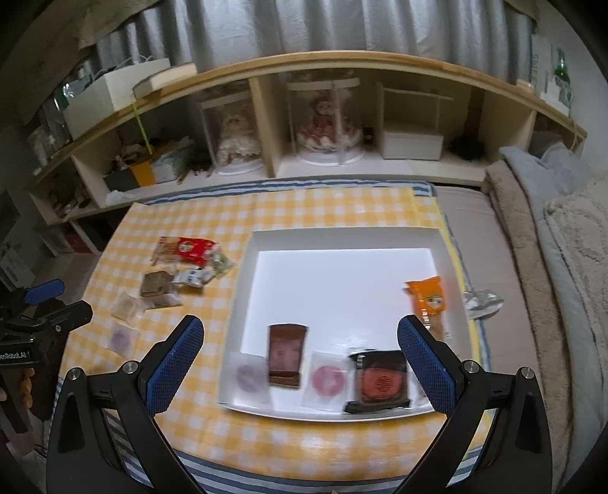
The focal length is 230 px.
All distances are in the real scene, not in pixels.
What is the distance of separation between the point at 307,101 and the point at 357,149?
0.182m

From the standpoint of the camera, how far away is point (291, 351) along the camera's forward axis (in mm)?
288

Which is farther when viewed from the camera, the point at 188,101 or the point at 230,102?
the point at 188,101

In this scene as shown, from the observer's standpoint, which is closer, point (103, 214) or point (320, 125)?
point (320, 125)

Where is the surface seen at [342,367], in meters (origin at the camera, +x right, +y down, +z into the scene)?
(0.055, 0.153, 0.271)

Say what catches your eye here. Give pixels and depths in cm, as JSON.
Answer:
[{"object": "tray", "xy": [243, 304], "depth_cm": 33.4}]

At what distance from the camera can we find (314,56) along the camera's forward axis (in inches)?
12.87

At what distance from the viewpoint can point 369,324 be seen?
0.307 metres

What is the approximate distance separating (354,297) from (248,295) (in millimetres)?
161

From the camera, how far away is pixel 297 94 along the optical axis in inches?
19.41

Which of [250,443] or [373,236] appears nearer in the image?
[250,443]

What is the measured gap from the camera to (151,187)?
25.29 inches

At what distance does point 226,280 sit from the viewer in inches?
15.06

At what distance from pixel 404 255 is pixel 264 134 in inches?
14.71

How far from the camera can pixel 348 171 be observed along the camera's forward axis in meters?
0.529

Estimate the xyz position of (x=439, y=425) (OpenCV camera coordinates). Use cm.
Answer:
(17.7, 22.4, 19.3)

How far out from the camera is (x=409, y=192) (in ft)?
1.449

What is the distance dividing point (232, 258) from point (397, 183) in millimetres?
378
